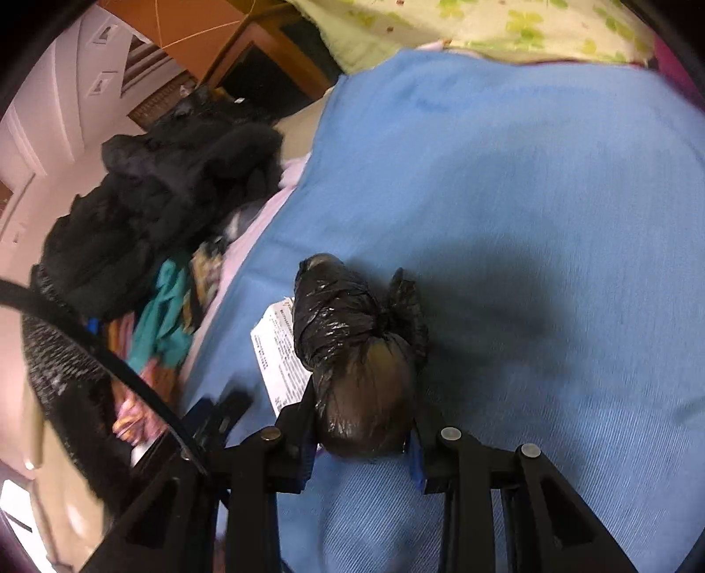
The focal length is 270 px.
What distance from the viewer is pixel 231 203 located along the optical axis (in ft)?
1.532

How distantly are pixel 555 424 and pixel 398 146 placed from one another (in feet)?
0.996

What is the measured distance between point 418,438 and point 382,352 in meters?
0.035

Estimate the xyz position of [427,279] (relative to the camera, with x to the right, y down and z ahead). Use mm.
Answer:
(42, -19, 158)

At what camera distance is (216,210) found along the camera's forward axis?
0.444 m

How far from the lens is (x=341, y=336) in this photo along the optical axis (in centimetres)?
11.2

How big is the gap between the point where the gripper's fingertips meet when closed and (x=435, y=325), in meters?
0.051

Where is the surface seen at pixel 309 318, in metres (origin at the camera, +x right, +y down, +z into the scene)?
(-0.022, 0.004, 0.126)

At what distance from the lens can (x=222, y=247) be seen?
0.477m

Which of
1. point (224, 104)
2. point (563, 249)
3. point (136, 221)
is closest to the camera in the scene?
point (563, 249)

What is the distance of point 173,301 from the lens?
0.394m

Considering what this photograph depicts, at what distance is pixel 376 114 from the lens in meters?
0.333

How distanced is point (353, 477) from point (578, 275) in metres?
0.153

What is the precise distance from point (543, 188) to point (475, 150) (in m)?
0.086

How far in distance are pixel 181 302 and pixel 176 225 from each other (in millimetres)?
146

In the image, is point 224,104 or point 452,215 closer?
point 452,215

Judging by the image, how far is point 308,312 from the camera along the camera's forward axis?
0.419 ft

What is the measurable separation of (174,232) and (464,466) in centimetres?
53.4

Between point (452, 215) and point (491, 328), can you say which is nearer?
point (491, 328)

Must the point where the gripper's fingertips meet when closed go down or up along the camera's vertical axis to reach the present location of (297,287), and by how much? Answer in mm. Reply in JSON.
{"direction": "up", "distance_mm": 49}

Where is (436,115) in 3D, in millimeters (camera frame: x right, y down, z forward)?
(102, -248, 269)

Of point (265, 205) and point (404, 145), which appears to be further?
point (265, 205)

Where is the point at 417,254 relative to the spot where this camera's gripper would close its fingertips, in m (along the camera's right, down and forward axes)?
(0.039, -0.073, 0.042)

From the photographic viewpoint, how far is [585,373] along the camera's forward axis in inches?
3.20

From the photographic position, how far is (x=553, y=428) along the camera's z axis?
0.264 feet

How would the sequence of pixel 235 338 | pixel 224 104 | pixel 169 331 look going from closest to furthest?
pixel 235 338, pixel 169 331, pixel 224 104

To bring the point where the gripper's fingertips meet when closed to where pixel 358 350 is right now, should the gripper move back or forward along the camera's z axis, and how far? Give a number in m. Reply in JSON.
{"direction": "back", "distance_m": 0.026}
